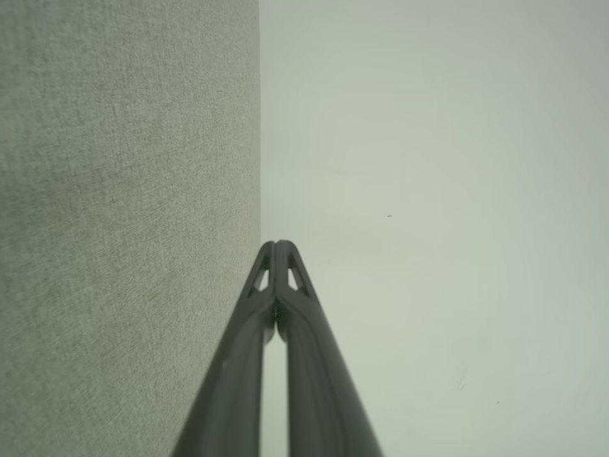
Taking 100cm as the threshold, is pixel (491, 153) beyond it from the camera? No
